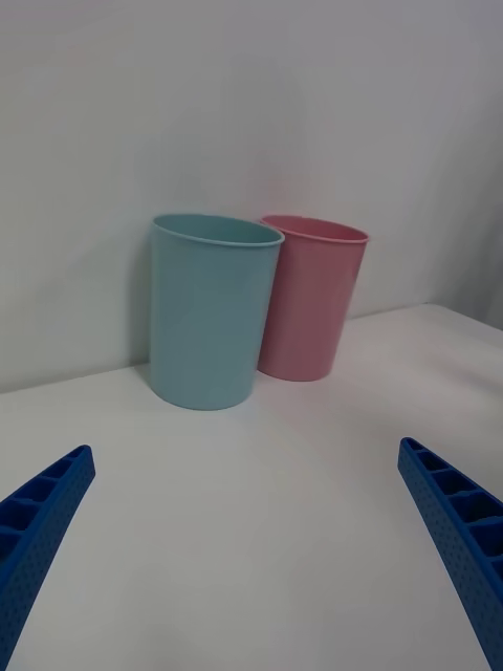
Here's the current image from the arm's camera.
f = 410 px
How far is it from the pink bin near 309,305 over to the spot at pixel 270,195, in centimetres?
approx. 19.4cm
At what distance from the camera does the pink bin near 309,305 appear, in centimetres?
approx. 58.3cm
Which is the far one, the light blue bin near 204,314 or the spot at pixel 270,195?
the spot at pixel 270,195
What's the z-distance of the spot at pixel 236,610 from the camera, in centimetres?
approx. 30.4cm
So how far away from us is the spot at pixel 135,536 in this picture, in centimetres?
approx. 35.0cm
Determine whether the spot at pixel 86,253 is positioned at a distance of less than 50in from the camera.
yes
